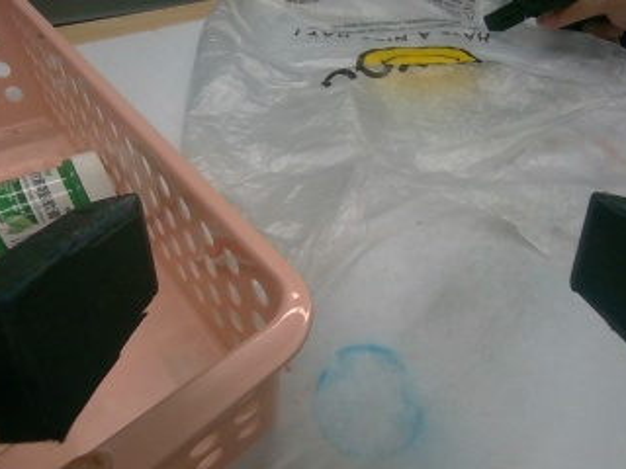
**So which is further, the spot at (529,40) or the spot at (4,90)? Answer in JSON.**
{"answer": "spot at (529,40)"}

**How far apart, point to point, are the spot at (118,212) and the spot at (360,190) (millimetres)? Answer in JSON.**
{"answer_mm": 203}

**how far between the spot at (163,432) and the spot at (4,90)
[millimetres] Answer in JSON.**
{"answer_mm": 279}

**Need to know the nearer one: the spot at (360,190) or the spot at (163,432). Answer in JSON.**
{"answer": "spot at (163,432)"}

**Please report the distance between the lens and the spot at (480,137). [millimetres] Answer in JSON.**
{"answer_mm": 313}

**Not the pixel distance, the real one: how far is the spot at (447,262) from the spot at (529,40) (millimetres)? Answer in JSON.**
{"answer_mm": 351}

**which of the spot at (118,212) and the spot at (447,262) does the camera see from farther away
Answer in JSON.**
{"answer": "spot at (447,262)"}

